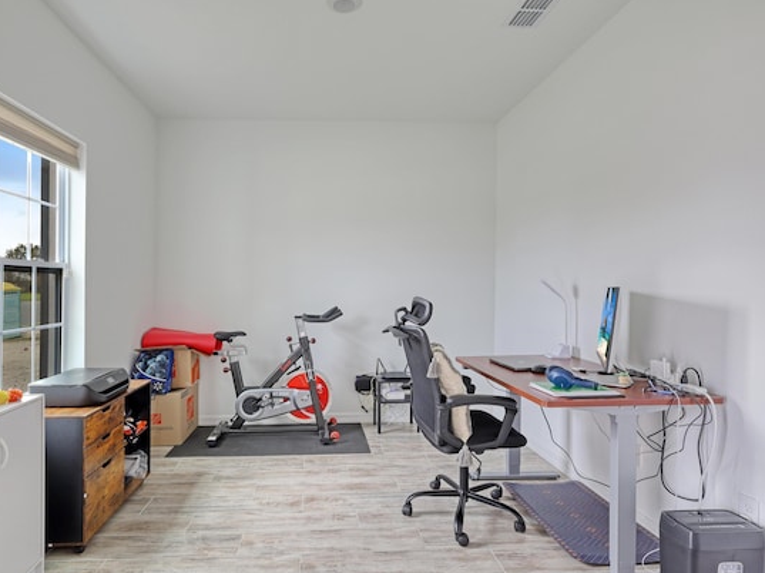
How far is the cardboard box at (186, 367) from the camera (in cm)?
389.1
